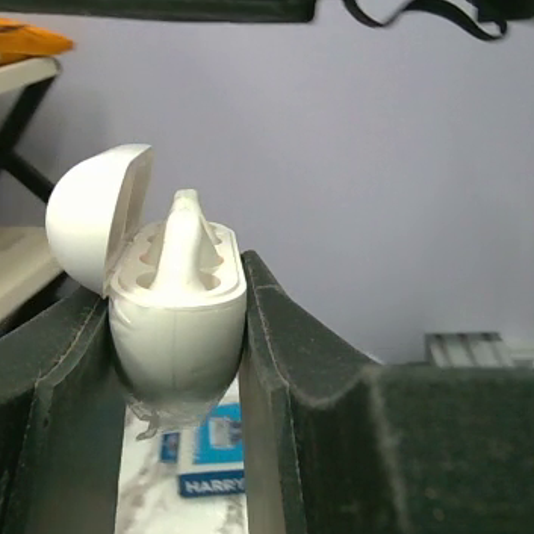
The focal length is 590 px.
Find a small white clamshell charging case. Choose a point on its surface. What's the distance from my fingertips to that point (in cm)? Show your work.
Where the fingertips would meet: pixel (184, 266), depth ≈ 14.9 cm
Small white clamshell charging case: pixel (170, 276), depth ≈ 10.4 cm
Forward = object depth − fingertip depth = 10.4 − 14.9 = -4.5 cm
Right of the fingertips ≈ -0.1 cm
Down from the fingertips ≈ -0.4 cm
Total distance = √(forward² + right² + down²) = √((-4.5)² + (-0.1)² + (-0.4)²) = 4.5 cm
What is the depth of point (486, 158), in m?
0.692
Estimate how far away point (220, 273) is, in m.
0.112
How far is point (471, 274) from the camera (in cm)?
74.6
